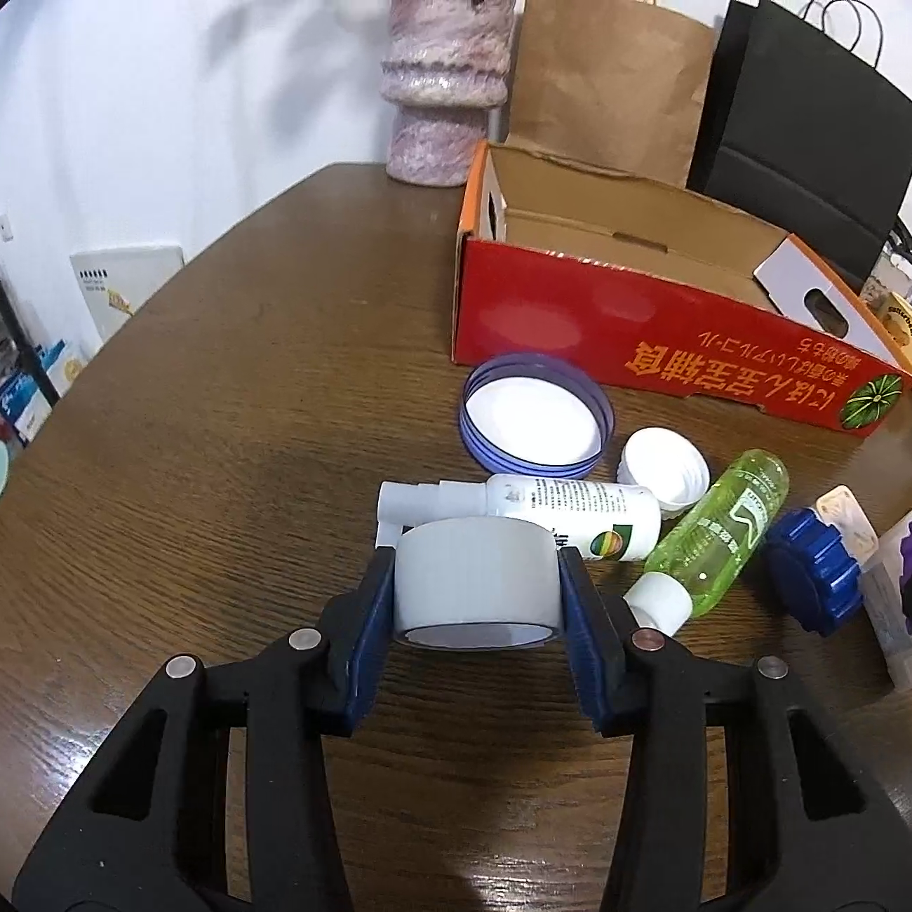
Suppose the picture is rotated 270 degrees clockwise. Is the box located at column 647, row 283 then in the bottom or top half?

top

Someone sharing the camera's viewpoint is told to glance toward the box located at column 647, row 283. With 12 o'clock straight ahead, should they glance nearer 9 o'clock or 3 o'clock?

3 o'clock

